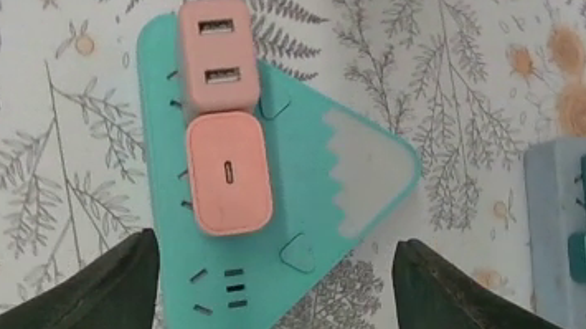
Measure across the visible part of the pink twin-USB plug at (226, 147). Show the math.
Real size: about 8.3 cm
Endpoints: (211, 0), (235, 234)
Apparent size = sqrt((235 - 211)^2 + (234 - 0)^2) = 235 px
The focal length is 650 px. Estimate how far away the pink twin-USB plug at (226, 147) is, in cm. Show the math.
Distance from the camera = focal length * real size / apparent size = 650 * 8.3 / 235 = 23.0 cm
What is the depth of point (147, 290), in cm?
13.7
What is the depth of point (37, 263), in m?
0.270
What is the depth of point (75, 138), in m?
0.284
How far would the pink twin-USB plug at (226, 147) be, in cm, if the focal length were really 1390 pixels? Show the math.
Distance from the camera = focal length * real size / apparent size = 1390 * 8.3 / 235 = 49.1 cm
